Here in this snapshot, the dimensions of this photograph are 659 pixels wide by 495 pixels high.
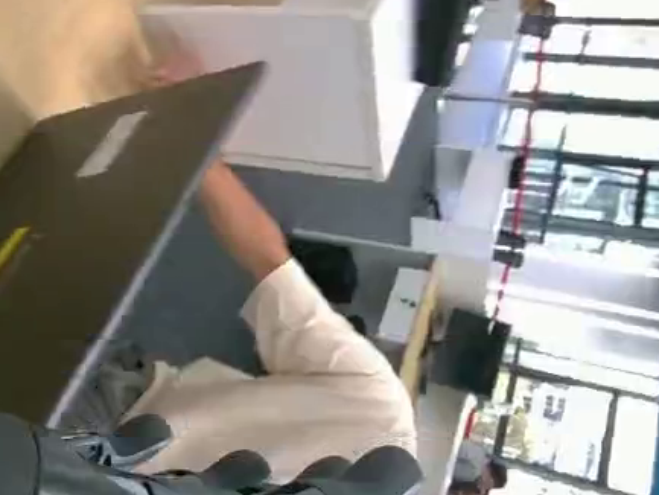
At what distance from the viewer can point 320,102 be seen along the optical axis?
68.5cm

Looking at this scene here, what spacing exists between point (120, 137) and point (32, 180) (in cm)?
8.3

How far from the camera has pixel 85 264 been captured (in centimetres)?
36.1

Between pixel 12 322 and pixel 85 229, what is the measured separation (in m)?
0.071

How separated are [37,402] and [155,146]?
0.187 metres

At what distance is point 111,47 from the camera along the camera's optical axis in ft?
2.105

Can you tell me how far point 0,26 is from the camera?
50.5cm

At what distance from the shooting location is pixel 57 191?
0.445 metres

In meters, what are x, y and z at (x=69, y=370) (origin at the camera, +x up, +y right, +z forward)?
(-0.059, -0.126, 0.303)

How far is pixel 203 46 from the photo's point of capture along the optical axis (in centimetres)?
67.3

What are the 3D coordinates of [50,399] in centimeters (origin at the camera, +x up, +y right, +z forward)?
(-7.2, -13.2, 29.5)

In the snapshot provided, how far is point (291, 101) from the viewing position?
694mm

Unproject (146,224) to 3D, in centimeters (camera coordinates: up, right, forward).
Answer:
(1.3, -10.2, 36.0)

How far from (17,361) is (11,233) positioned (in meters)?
0.137

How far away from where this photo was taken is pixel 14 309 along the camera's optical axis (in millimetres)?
362

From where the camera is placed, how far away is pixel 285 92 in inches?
27.06
